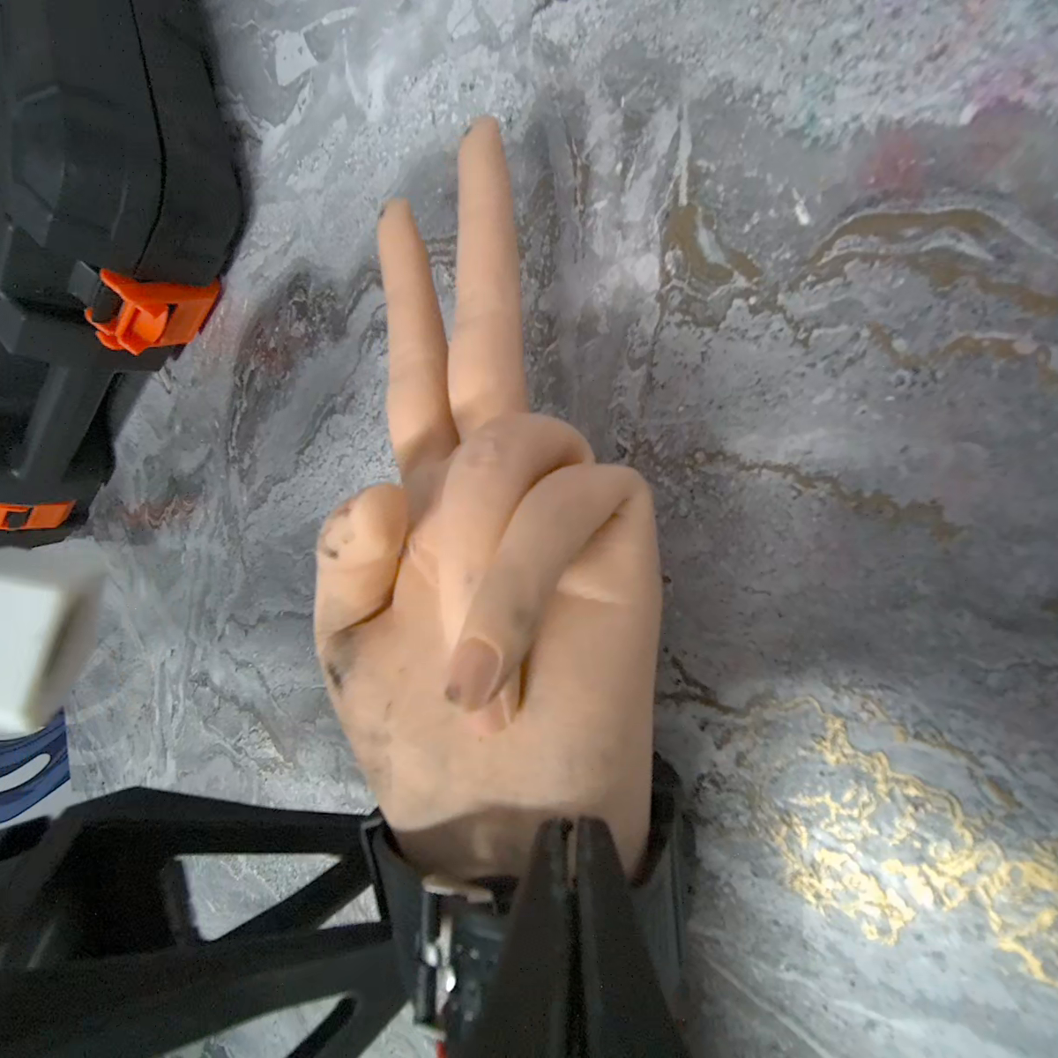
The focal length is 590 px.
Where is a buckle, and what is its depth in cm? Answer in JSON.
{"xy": [167, 310], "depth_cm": 27.9}
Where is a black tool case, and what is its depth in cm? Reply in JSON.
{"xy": [72, 207], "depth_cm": 23.1}
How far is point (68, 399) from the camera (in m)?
0.32
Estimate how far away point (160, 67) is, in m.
0.25
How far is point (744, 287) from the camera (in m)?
0.14
